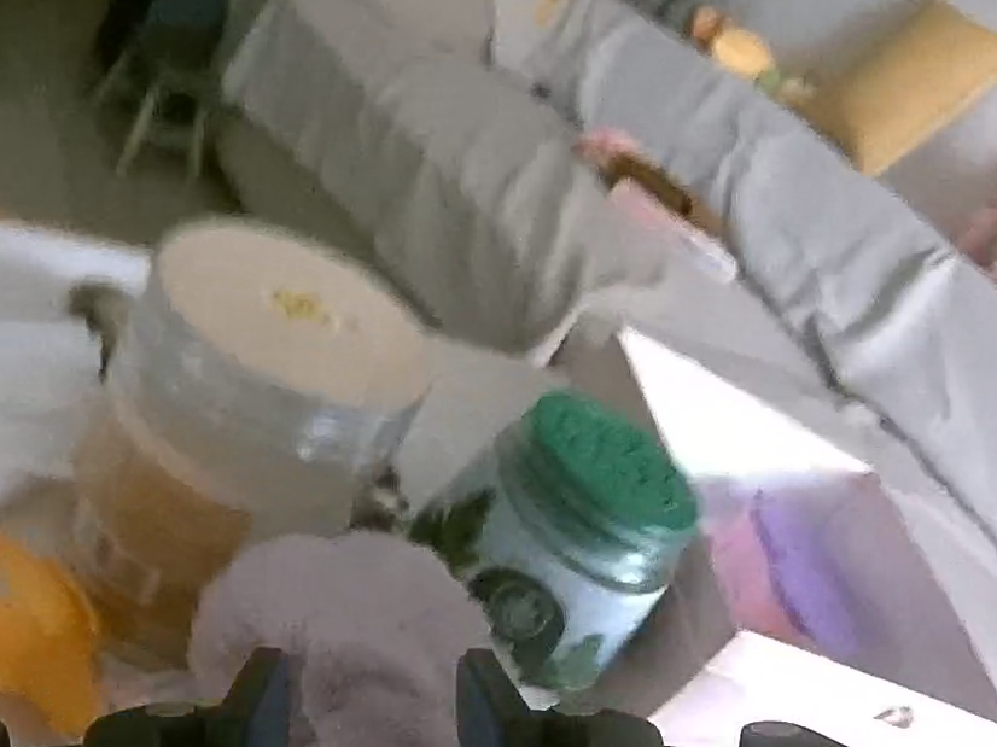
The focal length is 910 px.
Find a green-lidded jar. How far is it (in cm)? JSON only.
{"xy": [571, 523], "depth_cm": 25.9}
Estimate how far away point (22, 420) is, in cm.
24.9
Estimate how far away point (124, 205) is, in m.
1.554
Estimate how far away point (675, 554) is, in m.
0.268
